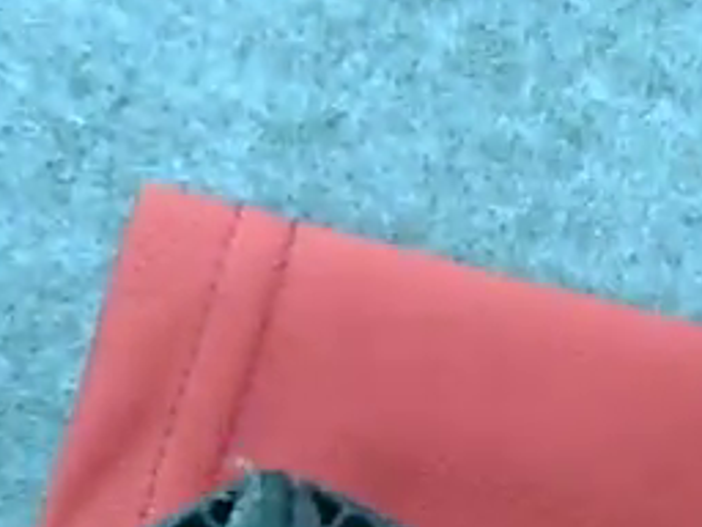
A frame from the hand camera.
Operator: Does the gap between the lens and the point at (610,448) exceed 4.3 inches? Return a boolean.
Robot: True
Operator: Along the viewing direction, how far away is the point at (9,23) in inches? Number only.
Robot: 6.2
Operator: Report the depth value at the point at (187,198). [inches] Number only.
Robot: 6.0
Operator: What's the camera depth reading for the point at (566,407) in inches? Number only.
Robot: 5.7
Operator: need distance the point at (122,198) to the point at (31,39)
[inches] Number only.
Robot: 0.9
